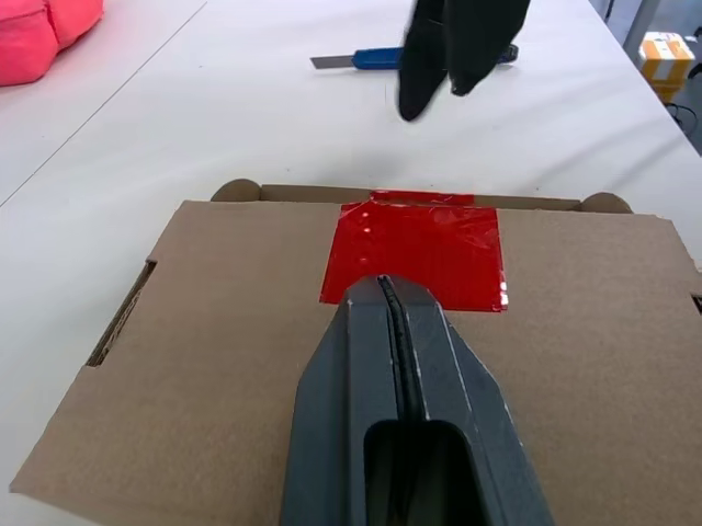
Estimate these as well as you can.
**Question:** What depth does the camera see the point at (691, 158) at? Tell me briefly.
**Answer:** About 23.6 cm.

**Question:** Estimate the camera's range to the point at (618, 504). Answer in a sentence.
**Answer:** I'd say 7.4 cm.

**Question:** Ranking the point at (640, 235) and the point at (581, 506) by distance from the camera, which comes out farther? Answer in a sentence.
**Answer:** I think the point at (640, 235).

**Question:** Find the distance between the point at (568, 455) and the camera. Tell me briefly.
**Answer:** Around 8.0 cm.

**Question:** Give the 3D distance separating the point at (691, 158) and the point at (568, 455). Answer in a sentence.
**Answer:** They're about 23.5 cm apart.

